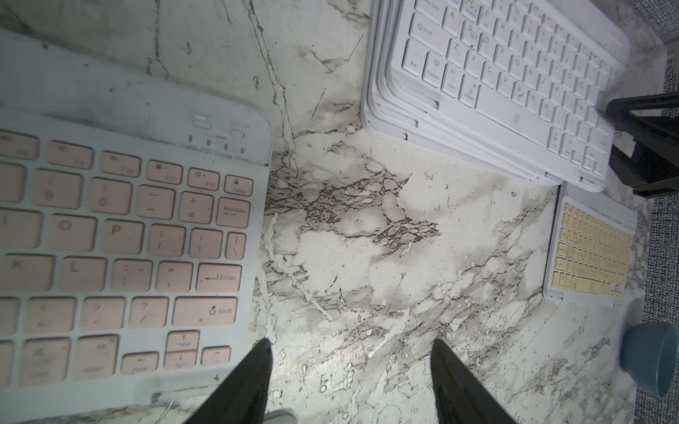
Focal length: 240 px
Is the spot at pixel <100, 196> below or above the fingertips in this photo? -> The spot at pixel <100, 196> appears above the fingertips in the photo.
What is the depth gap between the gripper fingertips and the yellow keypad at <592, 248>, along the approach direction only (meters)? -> The yellow keypad at <592, 248>: 0.218 meters.
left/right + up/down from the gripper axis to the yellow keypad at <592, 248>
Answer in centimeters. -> You'd move 35.5 centimeters to the right and 10.4 centimeters down.
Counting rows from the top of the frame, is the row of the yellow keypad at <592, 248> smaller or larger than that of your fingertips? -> The row number is smaller for the yellow keypad at <592, 248>.
